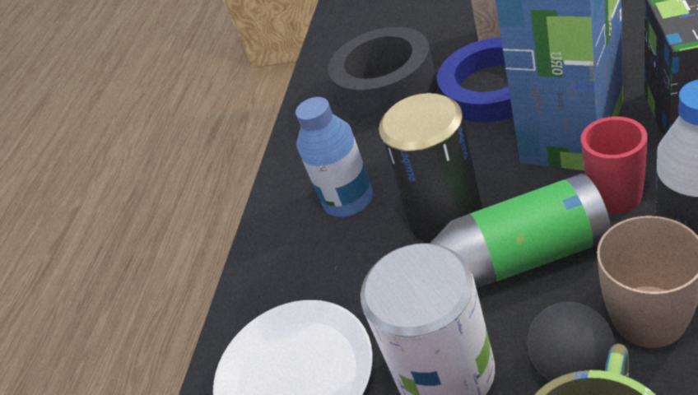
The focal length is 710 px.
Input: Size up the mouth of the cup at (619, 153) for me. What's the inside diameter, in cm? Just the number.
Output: 4.2
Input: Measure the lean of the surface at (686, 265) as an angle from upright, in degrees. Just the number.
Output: 5
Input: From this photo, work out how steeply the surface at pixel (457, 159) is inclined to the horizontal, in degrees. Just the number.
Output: 90
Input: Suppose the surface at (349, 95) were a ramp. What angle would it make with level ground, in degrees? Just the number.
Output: 90
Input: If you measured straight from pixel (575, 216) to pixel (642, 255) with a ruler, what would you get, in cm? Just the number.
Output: 5.4
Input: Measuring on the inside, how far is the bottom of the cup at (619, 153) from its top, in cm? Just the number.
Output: 6.4
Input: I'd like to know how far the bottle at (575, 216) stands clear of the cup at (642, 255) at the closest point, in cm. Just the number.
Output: 3.2
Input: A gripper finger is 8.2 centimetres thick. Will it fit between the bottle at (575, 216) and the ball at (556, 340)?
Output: no
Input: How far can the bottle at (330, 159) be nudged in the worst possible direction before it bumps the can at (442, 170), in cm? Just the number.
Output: 5.0
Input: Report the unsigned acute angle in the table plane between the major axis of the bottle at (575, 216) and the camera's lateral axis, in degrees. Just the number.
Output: 12
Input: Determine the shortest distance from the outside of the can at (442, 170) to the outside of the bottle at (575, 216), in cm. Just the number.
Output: 0.6
